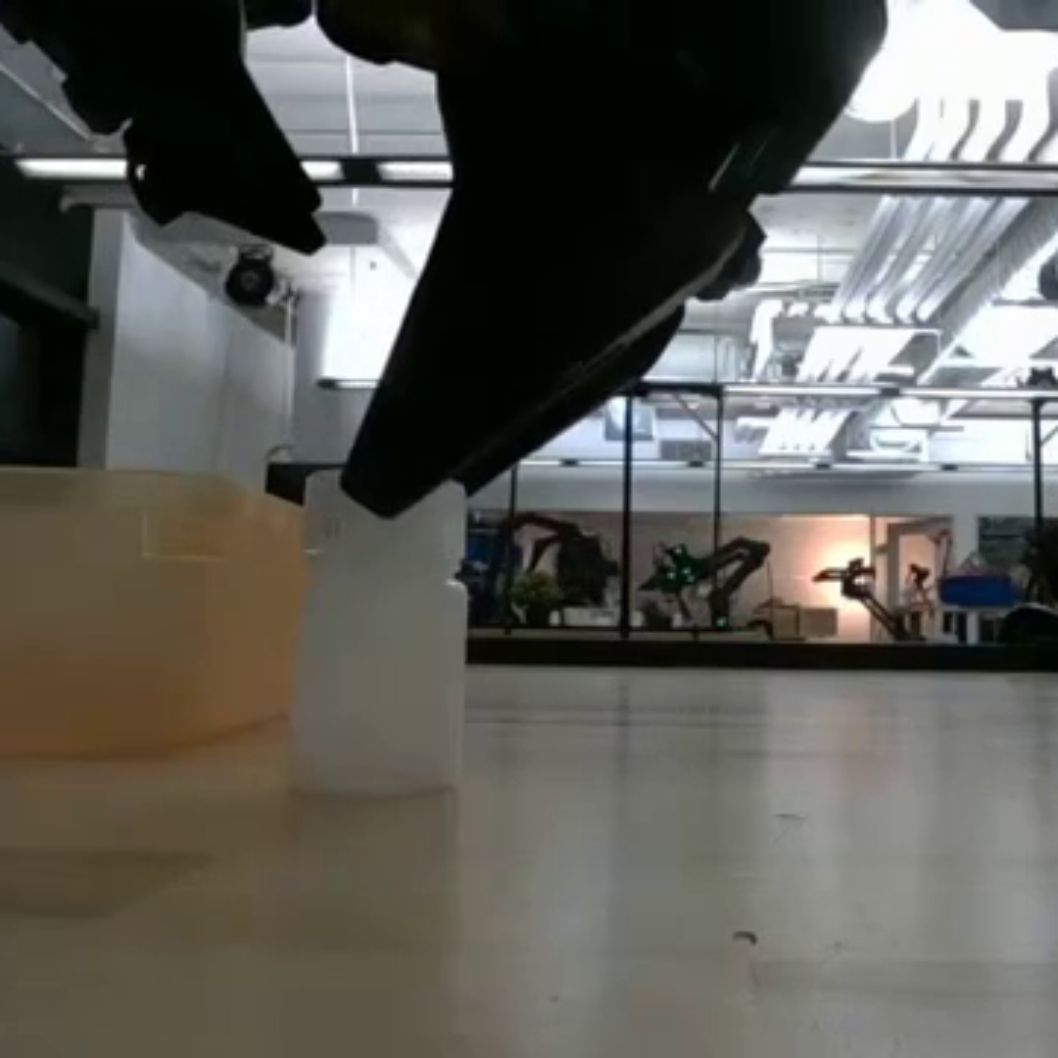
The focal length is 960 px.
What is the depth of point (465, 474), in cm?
23.1
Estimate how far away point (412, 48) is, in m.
0.225
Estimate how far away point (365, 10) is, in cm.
21.4
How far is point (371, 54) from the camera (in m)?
0.227
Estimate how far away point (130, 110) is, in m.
0.345
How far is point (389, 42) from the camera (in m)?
0.225
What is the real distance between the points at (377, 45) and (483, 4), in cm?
3.9
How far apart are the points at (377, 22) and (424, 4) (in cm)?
1.8
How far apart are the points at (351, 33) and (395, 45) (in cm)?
1.0
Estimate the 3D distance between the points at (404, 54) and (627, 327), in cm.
11.3
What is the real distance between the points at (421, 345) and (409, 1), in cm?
9.2
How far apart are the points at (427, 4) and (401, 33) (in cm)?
1.7
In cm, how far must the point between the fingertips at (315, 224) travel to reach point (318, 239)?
2.0
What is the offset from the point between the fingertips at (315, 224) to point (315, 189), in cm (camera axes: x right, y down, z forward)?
0.8, -0.7, -2.2
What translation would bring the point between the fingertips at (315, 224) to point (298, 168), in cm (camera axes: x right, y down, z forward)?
0.3, -1.3, -2.5
